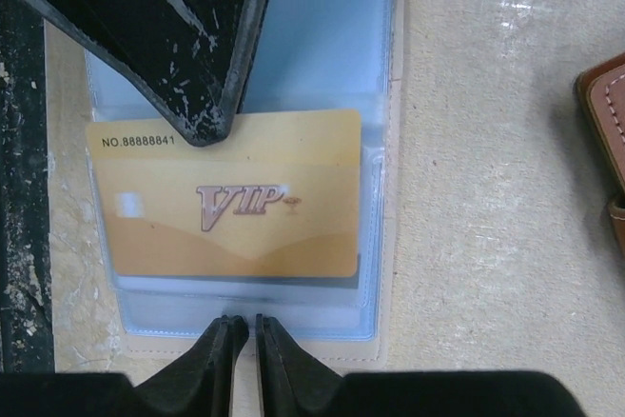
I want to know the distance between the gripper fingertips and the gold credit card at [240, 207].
Something like 4.0 centimetres.
